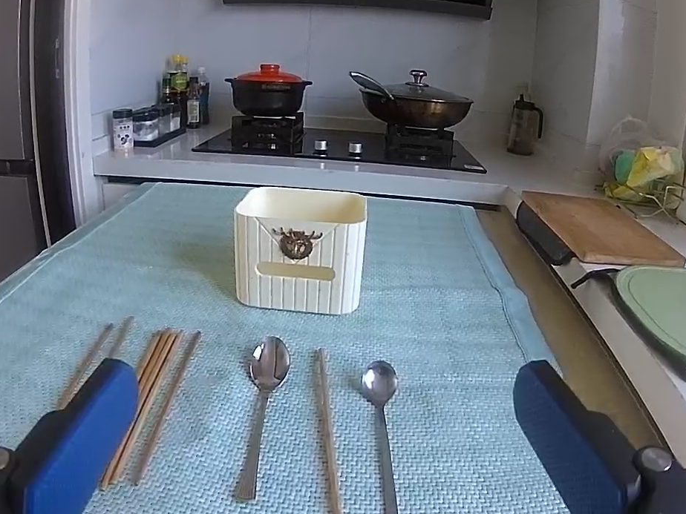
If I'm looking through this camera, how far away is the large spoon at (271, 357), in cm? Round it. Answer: Approx. 45 cm
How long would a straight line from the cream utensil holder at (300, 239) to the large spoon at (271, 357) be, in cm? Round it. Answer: Approx. 15 cm
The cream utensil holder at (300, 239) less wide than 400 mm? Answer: Yes
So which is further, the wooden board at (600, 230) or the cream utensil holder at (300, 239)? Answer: The wooden board
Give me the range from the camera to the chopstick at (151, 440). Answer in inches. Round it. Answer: Approx. 14 in
